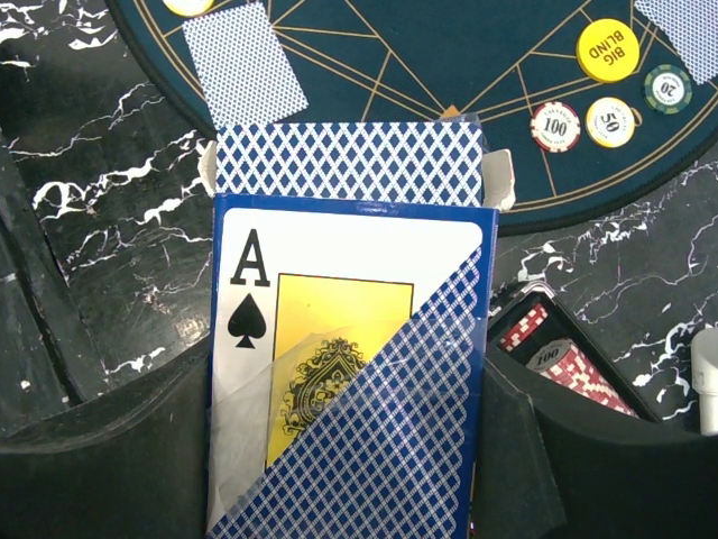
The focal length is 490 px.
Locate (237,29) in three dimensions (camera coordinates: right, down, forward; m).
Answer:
(-0.092, -0.180, 0.363)

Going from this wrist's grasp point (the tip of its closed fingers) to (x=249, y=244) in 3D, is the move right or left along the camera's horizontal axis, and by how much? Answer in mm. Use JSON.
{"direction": "left", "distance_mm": 20}

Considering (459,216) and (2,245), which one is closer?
(459,216)

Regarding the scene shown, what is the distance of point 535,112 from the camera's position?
0.381 meters

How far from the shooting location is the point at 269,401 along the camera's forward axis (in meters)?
0.110

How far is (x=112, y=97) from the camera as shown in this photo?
0.357 meters

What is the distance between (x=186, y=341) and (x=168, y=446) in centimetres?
27.9

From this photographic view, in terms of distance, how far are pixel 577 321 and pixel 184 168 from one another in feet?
1.003

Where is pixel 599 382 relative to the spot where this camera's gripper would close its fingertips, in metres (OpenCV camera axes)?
(0.169, 0.057, 0.184)

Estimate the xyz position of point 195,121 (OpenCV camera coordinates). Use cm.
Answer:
(-12.1, -10.9, 35.8)

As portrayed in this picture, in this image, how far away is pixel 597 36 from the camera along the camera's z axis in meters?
0.391

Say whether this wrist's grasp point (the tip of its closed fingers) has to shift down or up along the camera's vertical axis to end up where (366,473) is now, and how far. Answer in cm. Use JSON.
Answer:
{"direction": "down", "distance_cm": 2.5}

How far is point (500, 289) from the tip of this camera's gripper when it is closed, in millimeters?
255

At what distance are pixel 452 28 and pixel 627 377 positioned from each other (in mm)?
306

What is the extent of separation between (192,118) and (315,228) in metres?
0.289

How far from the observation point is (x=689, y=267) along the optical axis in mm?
394

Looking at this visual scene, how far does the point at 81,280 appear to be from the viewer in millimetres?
346

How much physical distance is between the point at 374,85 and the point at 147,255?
0.695 feet

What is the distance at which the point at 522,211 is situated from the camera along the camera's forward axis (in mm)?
378

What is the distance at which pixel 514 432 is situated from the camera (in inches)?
3.43

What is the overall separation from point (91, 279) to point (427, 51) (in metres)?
0.306

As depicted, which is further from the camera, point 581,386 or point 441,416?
point 581,386

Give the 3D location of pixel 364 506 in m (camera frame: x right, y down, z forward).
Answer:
(0.001, 0.053, 0.107)

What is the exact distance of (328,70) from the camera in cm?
36.9

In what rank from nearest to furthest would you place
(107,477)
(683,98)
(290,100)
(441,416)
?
(107,477) → (441,416) → (290,100) → (683,98)

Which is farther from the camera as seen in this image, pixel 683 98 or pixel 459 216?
pixel 683 98

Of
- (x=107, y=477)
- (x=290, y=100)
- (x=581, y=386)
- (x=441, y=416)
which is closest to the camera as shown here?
(x=107, y=477)
